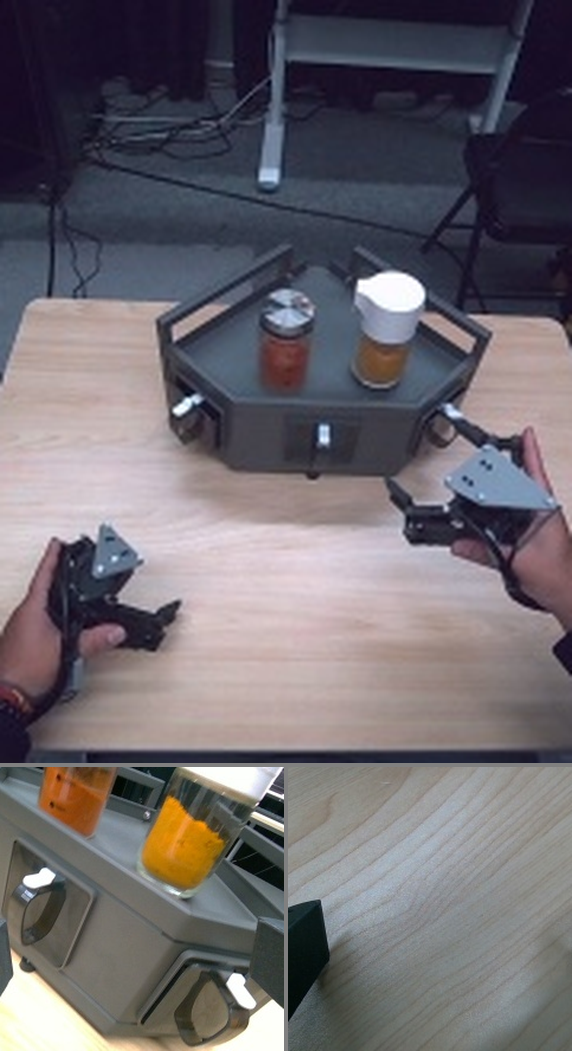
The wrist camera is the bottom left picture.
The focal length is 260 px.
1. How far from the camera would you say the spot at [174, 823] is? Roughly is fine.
15 cm.
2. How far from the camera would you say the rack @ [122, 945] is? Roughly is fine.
14 cm.
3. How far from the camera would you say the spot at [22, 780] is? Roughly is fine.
23 cm.
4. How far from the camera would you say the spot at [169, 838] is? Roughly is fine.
15 cm.
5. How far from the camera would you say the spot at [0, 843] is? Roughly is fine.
17 cm.
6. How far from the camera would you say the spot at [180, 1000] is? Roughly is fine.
16 cm.
